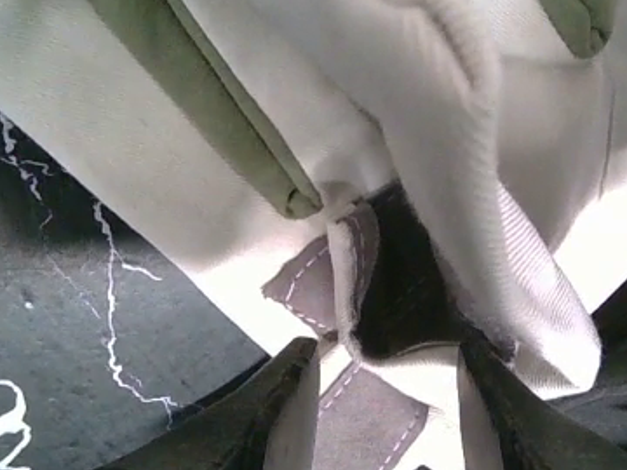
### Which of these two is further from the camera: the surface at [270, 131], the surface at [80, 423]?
surface at [80, 423]

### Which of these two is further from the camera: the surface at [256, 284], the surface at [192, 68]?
surface at [256, 284]

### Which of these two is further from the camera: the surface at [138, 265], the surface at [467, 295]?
surface at [138, 265]

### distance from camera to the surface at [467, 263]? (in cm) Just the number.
11.6

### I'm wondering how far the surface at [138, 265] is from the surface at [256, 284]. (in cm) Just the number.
3.0

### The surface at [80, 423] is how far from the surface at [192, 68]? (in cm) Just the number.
9.4

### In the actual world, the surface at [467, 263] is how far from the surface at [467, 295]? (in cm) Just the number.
1.2

